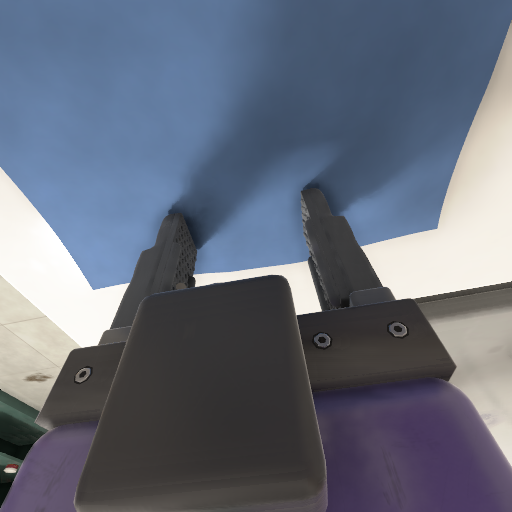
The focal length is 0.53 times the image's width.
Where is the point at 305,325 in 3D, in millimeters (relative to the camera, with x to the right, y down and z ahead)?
(13, 18, 72)

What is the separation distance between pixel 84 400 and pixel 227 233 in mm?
108

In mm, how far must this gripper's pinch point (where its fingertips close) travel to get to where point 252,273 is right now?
40

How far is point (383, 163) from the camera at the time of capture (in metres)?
0.139

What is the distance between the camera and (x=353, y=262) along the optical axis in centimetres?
9.9

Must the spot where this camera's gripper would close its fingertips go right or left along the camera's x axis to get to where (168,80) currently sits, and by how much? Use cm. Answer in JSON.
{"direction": "left", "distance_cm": 2.9}

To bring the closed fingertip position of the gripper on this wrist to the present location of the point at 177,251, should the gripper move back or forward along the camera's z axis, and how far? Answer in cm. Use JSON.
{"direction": "back", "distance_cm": 3.1}

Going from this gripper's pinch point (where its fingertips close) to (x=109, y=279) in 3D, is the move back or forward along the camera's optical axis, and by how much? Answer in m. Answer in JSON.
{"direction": "forward", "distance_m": 0.022}

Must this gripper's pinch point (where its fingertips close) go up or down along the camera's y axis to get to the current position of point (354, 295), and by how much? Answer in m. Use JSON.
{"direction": "down", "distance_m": 0.031}

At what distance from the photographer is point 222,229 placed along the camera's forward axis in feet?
0.520

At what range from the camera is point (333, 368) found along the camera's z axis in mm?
62

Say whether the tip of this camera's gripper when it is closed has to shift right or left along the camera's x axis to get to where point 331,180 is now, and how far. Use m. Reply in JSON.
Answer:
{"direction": "right", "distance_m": 0.045}

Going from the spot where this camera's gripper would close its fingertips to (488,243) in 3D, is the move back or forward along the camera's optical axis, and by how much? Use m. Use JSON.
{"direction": "forward", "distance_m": 0.021}

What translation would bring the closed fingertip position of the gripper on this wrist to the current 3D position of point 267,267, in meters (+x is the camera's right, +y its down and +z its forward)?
(0.013, 0.026, 0.024)

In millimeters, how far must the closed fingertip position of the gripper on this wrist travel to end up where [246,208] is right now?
9

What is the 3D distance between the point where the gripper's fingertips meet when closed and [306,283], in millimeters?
66

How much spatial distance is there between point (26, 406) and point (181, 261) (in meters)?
2.789

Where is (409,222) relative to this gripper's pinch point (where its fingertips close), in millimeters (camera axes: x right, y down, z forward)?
(95, -1, 5)

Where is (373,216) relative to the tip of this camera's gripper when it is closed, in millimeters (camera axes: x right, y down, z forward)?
(72, -4, 2)

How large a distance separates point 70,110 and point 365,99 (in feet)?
0.407
